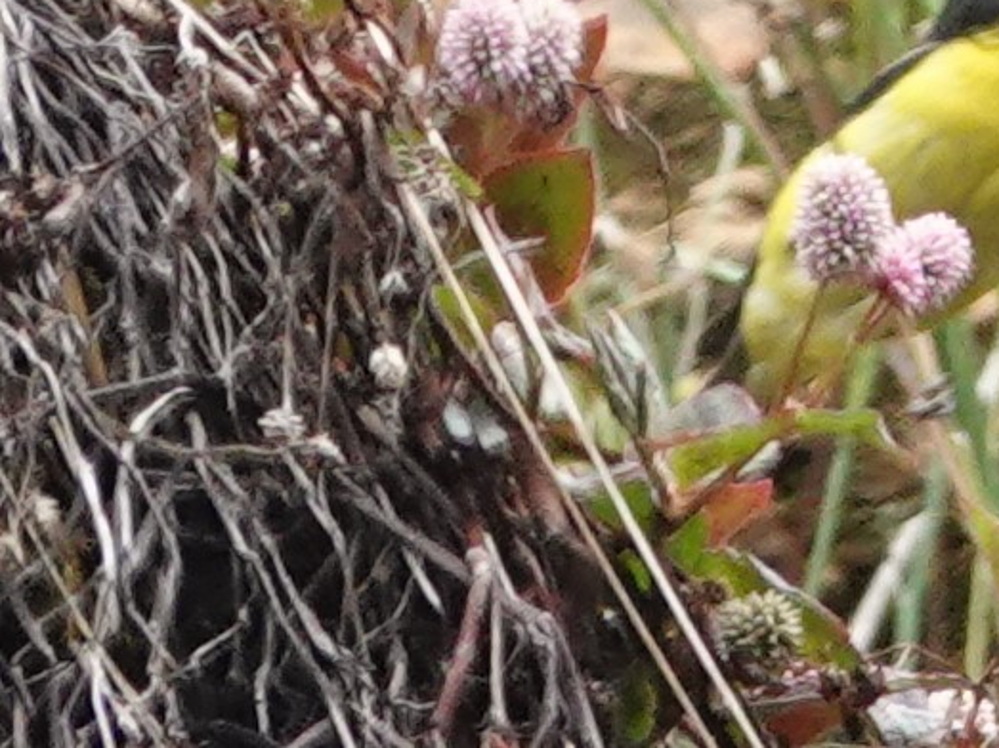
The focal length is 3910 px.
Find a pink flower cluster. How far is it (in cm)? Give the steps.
Location: (875, 237)
Edges: (799, 191), (961, 289)
Apparent size = sqrt((961 - 799)^2 + (289 - 191)^2) = 189 px
Real size ≈ 2.3 cm
Depth = focal length * real size / apparent size = 3910 * 2.3 / 189 = 47.6 cm
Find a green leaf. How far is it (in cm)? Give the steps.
Location: (765, 434)
Edges: (665, 462), (879, 418)
Apparent size = sqrt((879 - 665)^2 + (462 - 418)^2) = 218 px
Real size ≈ 2.6 cm
Depth = focal length * real size / apparent size = 3910 * 2.6 / 218 = 46.6 cm
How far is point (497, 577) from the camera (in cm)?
46.3
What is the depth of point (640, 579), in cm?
47.7
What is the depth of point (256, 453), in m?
0.453
